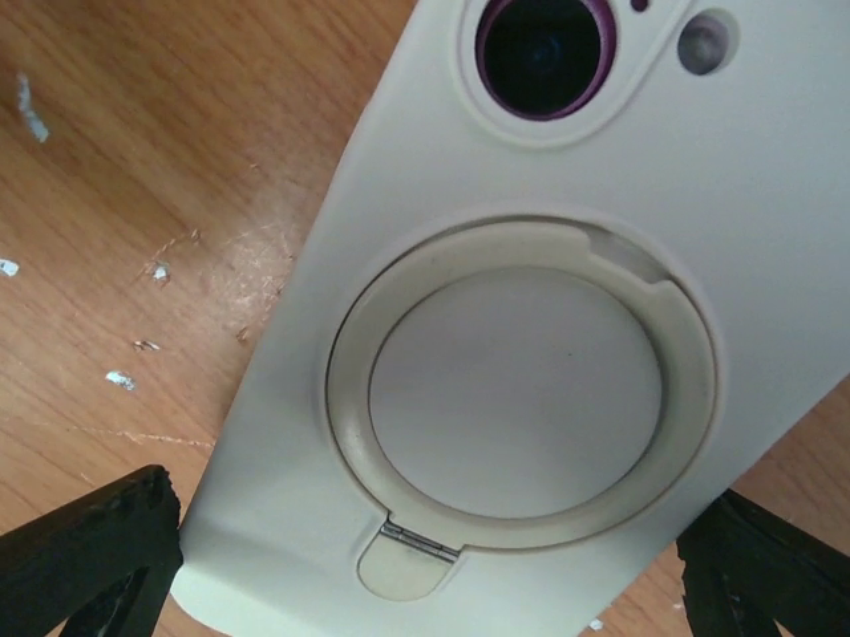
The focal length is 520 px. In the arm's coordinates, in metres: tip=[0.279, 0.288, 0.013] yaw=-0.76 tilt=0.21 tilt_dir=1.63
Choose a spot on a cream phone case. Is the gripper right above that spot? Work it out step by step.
Cream phone case: at (531, 199)
Going straight down, the gripper lands at: (432, 492)
Offset right in the picture ≈ 0.016 m
Offset up in the picture ≈ 0.055 m
Picture right, in the arm's axes = (cos(yaw), sin(yaw)) = (cos(-0.76), sin(-0.76)) = (0.725, -0.689)
Picture up, in the arm's axes = (-sin(yaw), cos(yaw)) = (0.689, 0.725)
Move = offset right * picture right + offset up * picture up = 0.016 * (0.725, -0.689) + 0.055 * (0.689, 0.725) = (0.049, 0.029) m
New position = tip + move = (0.279, 0.288) + (0.049, 0.029) = (0.328, 0.317) m
Distance to move = sqrt(0.049^2 + 0.029^2) = 0.057 m
Lined up (within 0.02 m)? 0.057 >= 0.02, so no
